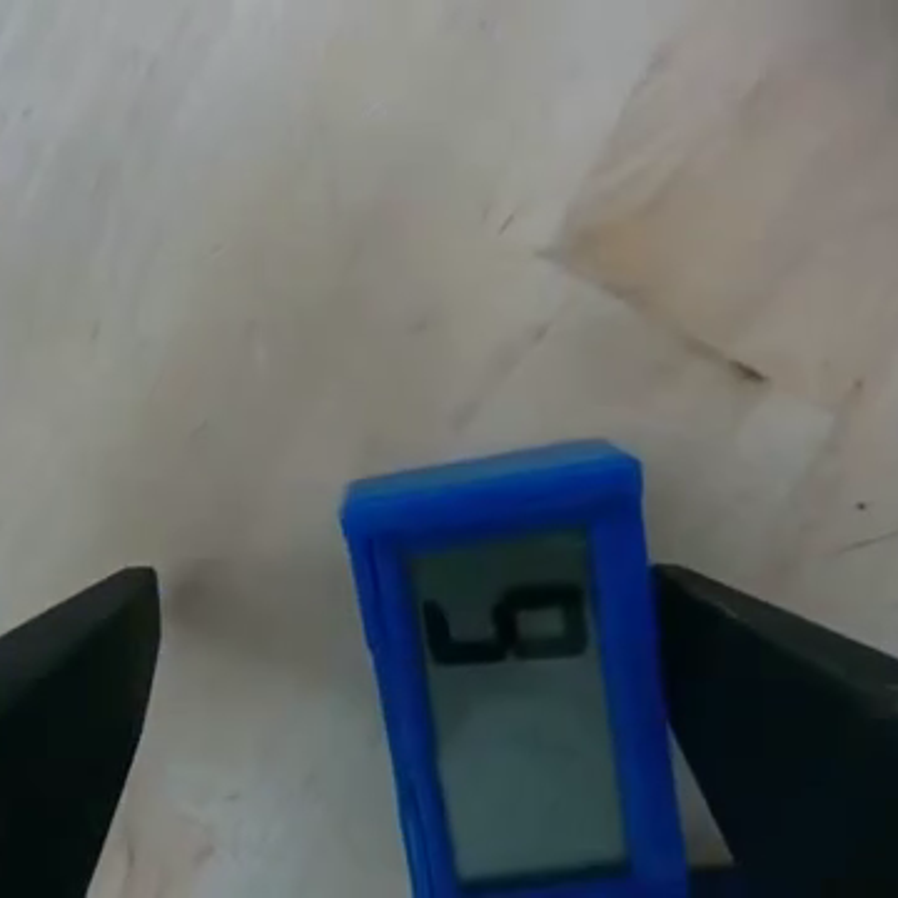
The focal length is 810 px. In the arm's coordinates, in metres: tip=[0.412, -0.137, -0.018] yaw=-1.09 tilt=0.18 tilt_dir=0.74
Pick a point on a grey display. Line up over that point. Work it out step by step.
Grey display: pixel (520, 674)
Where the gripper would land: (408, 597)
Gap right in the picture ≈ 0.012 m
Gap up in the picture ≈ -0.003 m
Picture right, in the arm's axes = (cos(yaw), sin(yaw)) = (cos(-1.09), sin(-1.09)) = (0.462, -0.887)
Picture up, in the arm's axes = (-sin(yaw), cos(yaw)) = (0.887, 0.462)
Move = gap right * picture right + gap up * picture up = 0.012 * (0.462, -0.887) + (-0.003) * (0.887, 0.462) = (0.003, -0.012) m
New position = tip + move = (0.412, -0.137) + (0.003, -0.012) = (0.415, -0.149) m
Distance to move = sqrt(0.003^2 + (-0.012)^2) = 0.012 m
Lined up before the move (within 0.02 m)? 0.012 < 0.02, so yes
